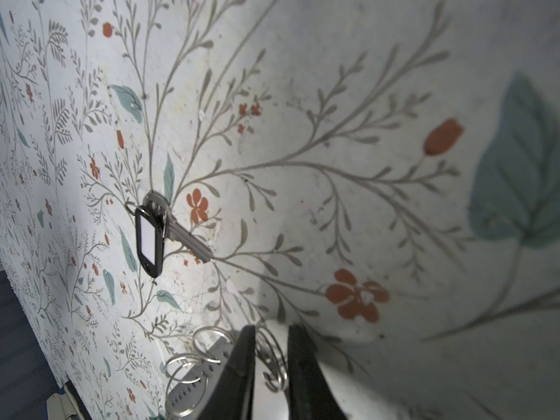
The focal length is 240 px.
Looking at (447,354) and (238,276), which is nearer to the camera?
(447,354)

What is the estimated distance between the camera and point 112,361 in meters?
0.24

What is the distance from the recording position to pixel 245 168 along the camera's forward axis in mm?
89

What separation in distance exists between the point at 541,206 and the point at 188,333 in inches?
6.34

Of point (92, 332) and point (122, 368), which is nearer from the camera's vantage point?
point (122, 368)

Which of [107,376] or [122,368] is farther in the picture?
[107,376]

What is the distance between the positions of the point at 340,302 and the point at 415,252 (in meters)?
0.03

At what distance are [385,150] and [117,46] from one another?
0.443 ft

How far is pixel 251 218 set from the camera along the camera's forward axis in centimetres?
9.4

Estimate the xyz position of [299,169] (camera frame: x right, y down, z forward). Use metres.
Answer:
(0.006, -0.013, 0.078)

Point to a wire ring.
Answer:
[275, 382]

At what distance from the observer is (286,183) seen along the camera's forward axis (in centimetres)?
8.2

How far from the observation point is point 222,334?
12.4 centimetres

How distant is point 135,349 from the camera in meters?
0.20

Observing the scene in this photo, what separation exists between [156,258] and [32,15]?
185 mm

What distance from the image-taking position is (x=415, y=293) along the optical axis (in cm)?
6.8

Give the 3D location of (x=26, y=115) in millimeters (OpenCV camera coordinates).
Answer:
(-239, -84, 210)

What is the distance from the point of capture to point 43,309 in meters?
0.40
